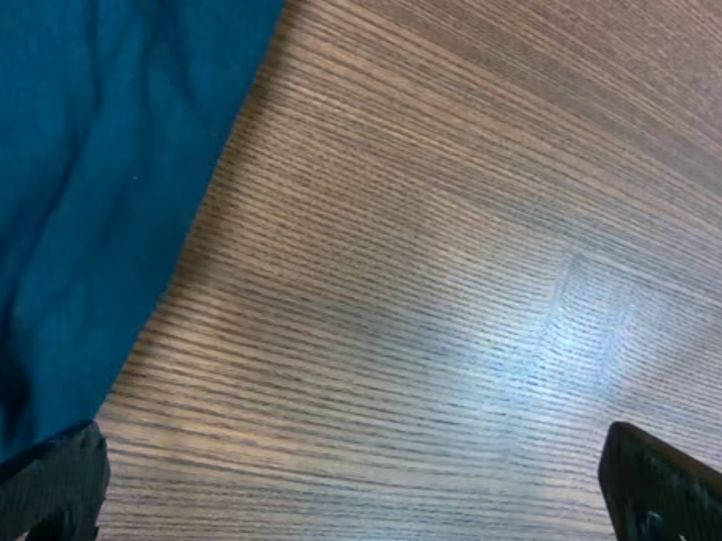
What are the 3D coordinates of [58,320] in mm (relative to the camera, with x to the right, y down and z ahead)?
(-60, 10, 101)

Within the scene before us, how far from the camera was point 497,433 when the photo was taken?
0.598 ft

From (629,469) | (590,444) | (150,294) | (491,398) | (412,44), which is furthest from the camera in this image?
(590,444)

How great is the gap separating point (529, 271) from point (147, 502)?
139 millimetres

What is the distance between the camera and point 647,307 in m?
0.208

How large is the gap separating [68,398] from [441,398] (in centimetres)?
11.0

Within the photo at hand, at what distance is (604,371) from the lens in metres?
0.201

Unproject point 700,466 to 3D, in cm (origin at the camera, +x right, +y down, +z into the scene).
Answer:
(5.0, 2.9, 7.4)

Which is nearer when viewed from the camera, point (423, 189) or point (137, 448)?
point (137, 448)

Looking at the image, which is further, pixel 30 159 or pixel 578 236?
pixel 578 236

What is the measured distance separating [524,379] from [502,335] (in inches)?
0.80

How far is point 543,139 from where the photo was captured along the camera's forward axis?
0.177m

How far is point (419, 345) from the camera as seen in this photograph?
0.165 m

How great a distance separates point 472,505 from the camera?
181 millimetres

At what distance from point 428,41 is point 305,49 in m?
0.040

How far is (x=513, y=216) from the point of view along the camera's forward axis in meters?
0.175

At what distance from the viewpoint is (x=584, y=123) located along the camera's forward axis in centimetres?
18.4

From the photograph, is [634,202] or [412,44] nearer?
[412,44]

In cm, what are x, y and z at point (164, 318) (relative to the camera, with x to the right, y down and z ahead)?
(-5.1, 1.2, 13.2)

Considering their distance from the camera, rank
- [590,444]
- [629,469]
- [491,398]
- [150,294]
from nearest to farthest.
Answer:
[629,469] → [150,294] → [491,398] → [590,444]

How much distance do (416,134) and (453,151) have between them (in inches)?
0.58

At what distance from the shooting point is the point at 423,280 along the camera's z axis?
0.163 meters

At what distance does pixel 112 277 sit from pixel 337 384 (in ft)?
0.245
